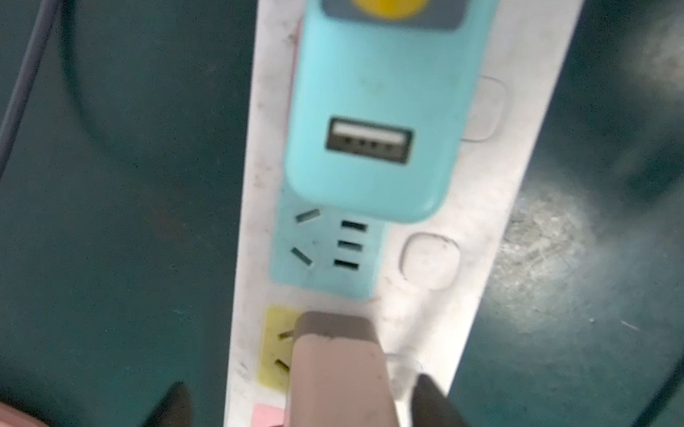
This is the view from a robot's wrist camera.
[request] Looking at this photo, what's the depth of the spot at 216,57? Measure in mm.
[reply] Depth: 117 millimetres.
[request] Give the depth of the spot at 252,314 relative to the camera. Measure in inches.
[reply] I'd say 4.6 inches.
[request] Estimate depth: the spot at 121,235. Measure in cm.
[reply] The camera is 14.0 centimetres from the spot at 121,235.
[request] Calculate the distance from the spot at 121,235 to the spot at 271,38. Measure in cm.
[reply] My estimate is 10.8 centimetres.
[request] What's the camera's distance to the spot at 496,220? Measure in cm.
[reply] Depth: 10.5 centimetres.
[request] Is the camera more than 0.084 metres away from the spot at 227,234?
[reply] Yes
